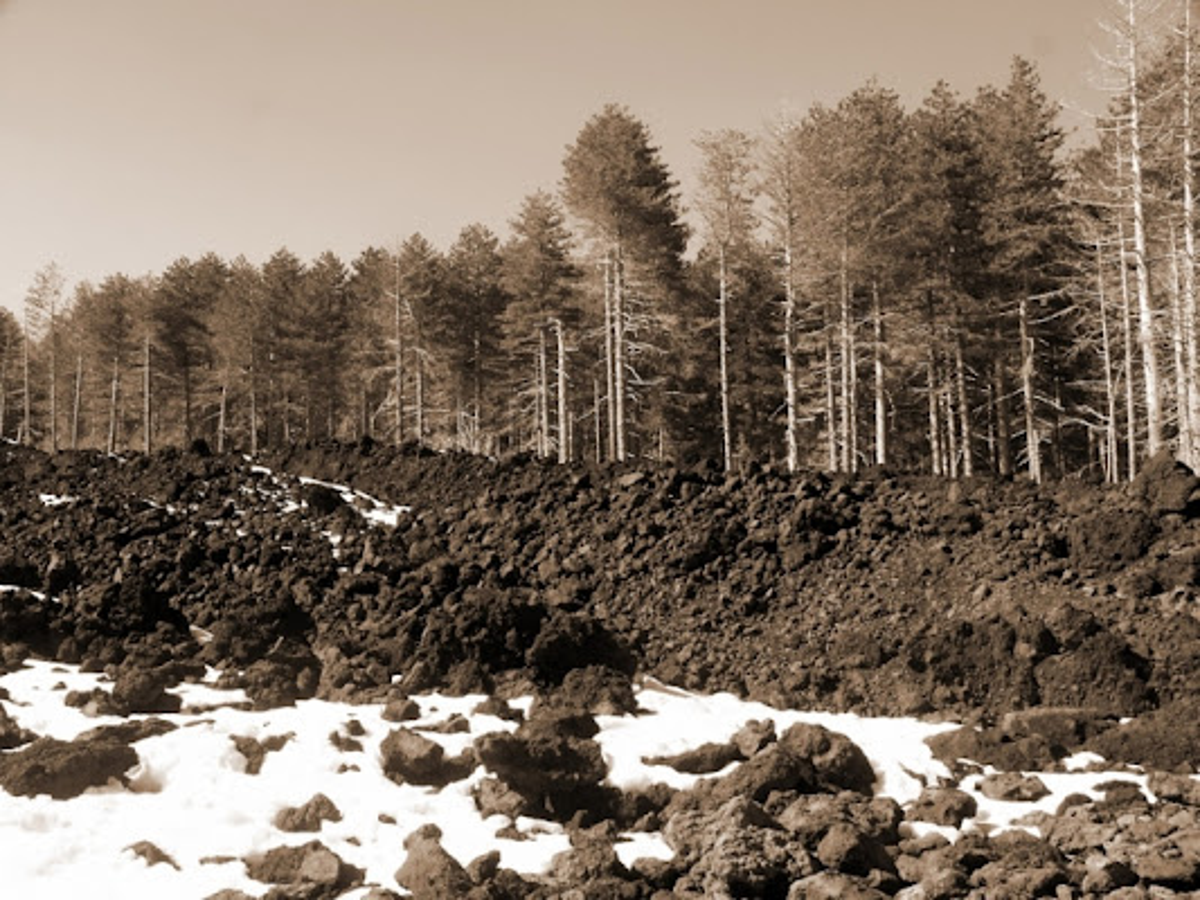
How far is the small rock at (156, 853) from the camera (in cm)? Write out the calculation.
Edge pixels: (136, 842), (176, 870)
Actual size ≈ 34.6 cm
Apparent size = √((176 - 136)² + (870 - 842)²) = 49 px
Focal length ≈ 960 px
Depth = focal length · actual size / apparent size = 960 · 34.6 / 49 = 677.9 cm
